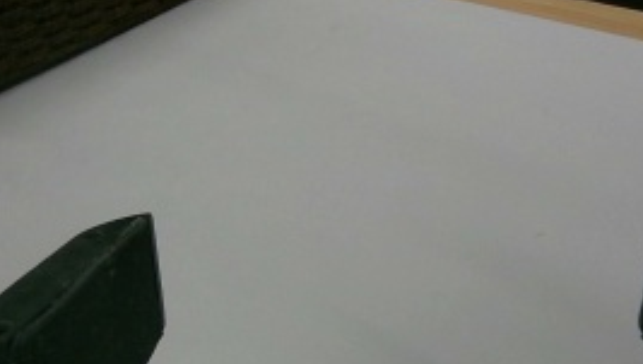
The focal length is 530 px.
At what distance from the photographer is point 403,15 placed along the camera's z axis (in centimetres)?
44.9

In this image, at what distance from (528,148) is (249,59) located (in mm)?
229

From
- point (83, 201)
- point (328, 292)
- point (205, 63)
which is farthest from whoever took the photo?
point (205, 63)

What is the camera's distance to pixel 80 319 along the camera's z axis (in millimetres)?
71

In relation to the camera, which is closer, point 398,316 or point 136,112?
point 398,316

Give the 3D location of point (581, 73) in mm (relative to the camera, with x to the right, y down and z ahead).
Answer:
(178, -74, 349)

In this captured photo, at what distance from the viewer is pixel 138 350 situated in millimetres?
85

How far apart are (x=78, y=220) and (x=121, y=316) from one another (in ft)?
0.803

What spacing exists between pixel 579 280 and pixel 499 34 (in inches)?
9.39

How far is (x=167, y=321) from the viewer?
241mm

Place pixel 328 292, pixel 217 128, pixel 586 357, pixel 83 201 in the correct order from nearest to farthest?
pixel 586 357, pixel 328 292, pixel 83 201, pixel 217 128

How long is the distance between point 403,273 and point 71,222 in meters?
0.189

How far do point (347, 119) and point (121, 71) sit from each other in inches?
8.03

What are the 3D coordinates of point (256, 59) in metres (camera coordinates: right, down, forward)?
(-0.050, -0.096, 0.420)

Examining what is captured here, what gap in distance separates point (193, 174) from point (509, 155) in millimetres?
186

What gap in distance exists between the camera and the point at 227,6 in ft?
1.660

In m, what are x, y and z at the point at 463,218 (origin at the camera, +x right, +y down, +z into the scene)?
(0.073, 0.019, 0.264)

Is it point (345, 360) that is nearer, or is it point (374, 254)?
point (345, 360)

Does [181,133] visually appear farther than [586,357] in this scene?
Yes

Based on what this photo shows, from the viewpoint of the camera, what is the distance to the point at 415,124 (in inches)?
13.04

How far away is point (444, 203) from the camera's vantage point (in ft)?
0.899

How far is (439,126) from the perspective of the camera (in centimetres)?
32.5

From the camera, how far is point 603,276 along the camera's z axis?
0.227 m
